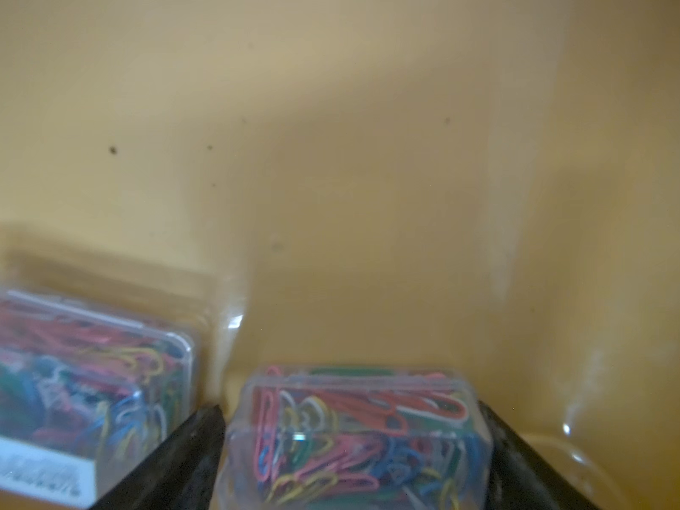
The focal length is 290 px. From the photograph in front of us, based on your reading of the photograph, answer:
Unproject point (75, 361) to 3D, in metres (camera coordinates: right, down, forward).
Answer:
(-0.071, 0.027, 0.078)

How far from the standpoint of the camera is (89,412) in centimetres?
7.8

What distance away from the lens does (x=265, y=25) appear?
6.7 cm

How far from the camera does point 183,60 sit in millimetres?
70

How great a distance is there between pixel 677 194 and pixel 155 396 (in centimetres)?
14.9

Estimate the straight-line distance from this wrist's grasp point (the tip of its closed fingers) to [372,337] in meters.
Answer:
0.029

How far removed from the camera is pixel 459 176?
74mm

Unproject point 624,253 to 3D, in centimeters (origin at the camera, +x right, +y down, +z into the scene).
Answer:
(7.9, 0.0, 7.8)

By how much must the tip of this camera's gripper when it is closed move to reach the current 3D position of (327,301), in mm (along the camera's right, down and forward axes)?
(-6, -37, -9)

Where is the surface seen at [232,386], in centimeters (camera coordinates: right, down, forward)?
(-3.6, 4.1, 9.6)

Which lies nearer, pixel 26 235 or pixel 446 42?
pixel 446 42

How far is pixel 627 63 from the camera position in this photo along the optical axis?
65 millimetres

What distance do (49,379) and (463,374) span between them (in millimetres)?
117

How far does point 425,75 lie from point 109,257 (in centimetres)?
10.0

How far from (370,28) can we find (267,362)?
91 mm

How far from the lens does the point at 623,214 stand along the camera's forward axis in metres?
0.075

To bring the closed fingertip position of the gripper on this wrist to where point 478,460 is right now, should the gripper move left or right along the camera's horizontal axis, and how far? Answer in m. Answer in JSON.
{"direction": "right", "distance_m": 0.034}

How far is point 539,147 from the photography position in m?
0.071

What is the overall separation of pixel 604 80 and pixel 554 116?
1.2 centimetres

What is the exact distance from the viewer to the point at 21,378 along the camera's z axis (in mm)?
77

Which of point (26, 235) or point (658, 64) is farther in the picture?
point (26, 235)

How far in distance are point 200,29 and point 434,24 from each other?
5.5 cm

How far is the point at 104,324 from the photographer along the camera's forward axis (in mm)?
84

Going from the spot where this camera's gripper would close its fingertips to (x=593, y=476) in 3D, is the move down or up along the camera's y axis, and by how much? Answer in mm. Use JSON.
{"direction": "down", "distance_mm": 18}
